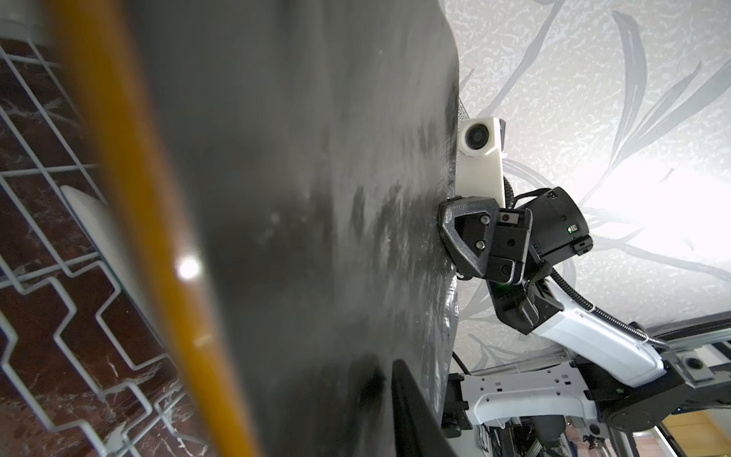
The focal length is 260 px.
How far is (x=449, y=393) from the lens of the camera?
479mm

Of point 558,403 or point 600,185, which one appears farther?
point 600,185

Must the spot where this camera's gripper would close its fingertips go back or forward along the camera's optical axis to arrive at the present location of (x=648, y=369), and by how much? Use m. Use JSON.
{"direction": "forward", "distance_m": 0.242}

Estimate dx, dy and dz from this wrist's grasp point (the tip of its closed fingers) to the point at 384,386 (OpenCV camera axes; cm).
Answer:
(0.9, 0.7, 0.5)

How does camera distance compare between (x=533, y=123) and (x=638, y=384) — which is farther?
(x=533, y=123)

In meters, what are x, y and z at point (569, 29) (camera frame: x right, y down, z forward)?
(0.428, -0.385, 0.534)

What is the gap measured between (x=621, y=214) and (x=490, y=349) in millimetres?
484

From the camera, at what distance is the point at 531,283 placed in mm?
305

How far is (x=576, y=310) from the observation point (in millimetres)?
331

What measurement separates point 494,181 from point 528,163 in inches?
18.96

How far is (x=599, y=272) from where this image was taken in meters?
0.654

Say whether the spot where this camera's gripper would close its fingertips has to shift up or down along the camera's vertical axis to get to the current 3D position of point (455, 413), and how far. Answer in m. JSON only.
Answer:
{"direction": "down", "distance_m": 0.261}

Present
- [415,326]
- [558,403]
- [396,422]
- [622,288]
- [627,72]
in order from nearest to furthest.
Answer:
[396,422] < [415,326] < [558,403] < [627,72] < [622,288]

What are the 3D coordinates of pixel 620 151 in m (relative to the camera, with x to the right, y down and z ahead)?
(0.569, -0.159, 0.570)

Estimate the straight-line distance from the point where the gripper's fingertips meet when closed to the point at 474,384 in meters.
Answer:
0.485

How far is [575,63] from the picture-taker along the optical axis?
1.796 feet

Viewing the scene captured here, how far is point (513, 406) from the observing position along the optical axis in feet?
1.423

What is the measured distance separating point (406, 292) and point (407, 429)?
0.061 m

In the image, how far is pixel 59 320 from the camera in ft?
0.713

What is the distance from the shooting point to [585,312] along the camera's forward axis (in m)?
0.335

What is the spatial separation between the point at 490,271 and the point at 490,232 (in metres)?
0.032

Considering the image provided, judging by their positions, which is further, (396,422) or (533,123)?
(533,123)

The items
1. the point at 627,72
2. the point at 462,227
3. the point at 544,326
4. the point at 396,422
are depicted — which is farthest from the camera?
the point at 627,72

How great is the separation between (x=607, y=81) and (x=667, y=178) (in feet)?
0.794

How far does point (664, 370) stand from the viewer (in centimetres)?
33.4

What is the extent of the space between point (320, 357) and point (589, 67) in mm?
766

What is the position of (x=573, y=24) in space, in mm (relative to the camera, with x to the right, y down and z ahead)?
(433, -393, 530)
